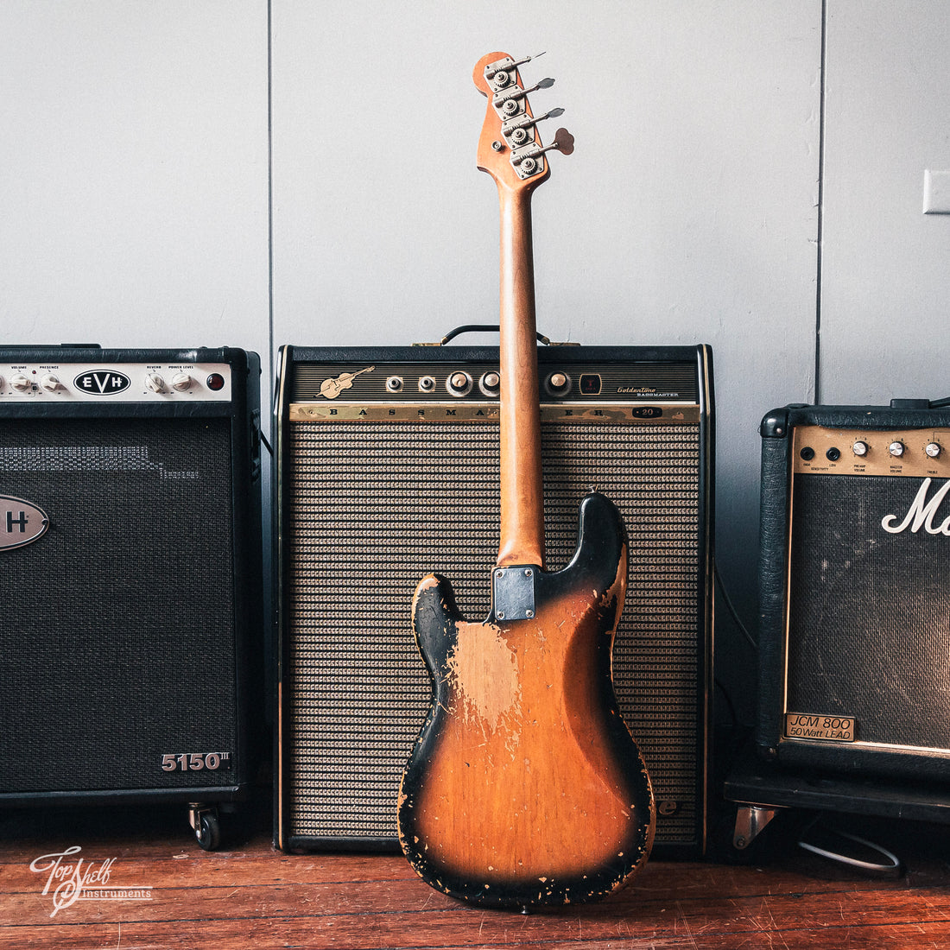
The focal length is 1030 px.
What distance is the electric bass guitar from the camera at?
Roughly 1.35 m.
Report the longest visible dimension of the bass guitar headstock.
Roughly 0.20 m.
Say which is physically larger, the electric bass guitar or the evh logo at 102,382.
The electric bass guitar.
Tell me the distance from the viewpoint to the bass guitar headstock.
Roughly 1.50 m.
What depth does the camera see the evh logo at 102,382 at?
Roughly 1.48 m.
